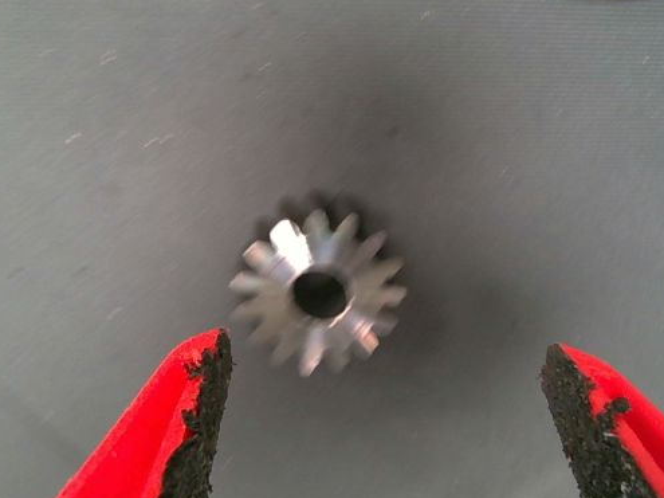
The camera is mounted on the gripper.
Which has the larger depth value, point x=417, y=400 or point x=317, y=171?
Answer: Point x=417, y=400.
quick q: point x=415, y=427 under 200 mm from the cam?
Answer: Yes.
Say the depth of point x=307, y=290. No need to be exact.
Answer: 131 mm.
Which is closer to the camera if you compare point x=156, y=434 and point x=531, y=69?
Answer: Point x=156, y=434.
What distance separates point x=663, y=436 from the camera? No need to be exact.
Answer: 70 mm.
what is distance between point x=415, y=427 and point x=531, y=69
No need to be exact.
Answer: 114 mm.
Point x=317, y=171 is how far from point x=307, y=290? No need to be exact.
Answer: 33 mm.
